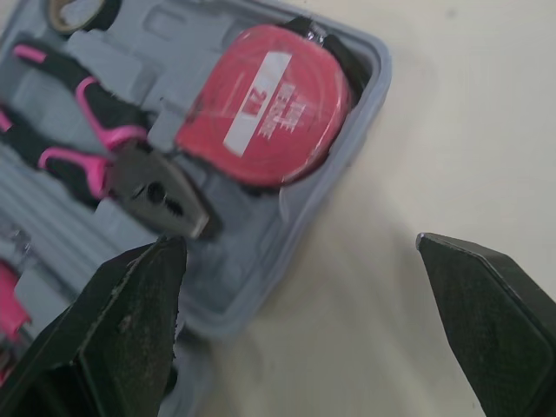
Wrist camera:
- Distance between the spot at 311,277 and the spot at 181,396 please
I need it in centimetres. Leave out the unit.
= 6.3
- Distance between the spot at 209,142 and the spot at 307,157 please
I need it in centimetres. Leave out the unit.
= 4.0
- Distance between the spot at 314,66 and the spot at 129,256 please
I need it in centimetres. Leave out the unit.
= 8.8
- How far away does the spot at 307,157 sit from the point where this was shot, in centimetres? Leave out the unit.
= 11.8
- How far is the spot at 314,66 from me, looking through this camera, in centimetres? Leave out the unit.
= 12.0
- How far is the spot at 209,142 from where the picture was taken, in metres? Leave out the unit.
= 0.132
